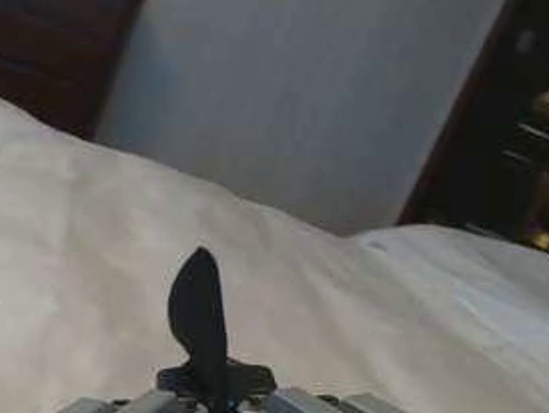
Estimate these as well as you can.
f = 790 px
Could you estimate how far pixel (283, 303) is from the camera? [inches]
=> about 38.5 inches
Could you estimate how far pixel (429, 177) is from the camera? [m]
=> about 3.730 meters
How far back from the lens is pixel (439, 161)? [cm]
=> about 371.0 centimeters
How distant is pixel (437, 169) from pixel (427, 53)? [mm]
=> about 527 millimeters
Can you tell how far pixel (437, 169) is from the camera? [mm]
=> about 3715 millimeters
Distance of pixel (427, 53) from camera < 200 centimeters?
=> no
